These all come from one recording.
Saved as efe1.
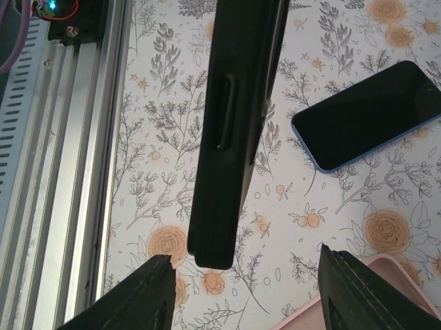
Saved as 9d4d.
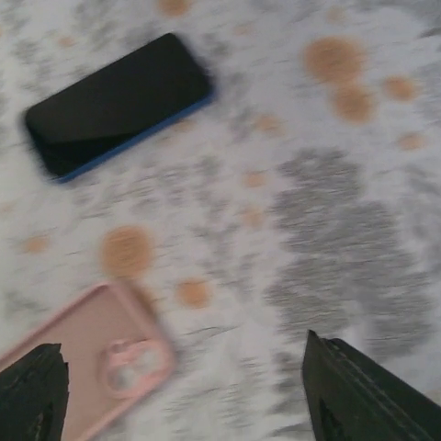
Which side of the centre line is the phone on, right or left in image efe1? right
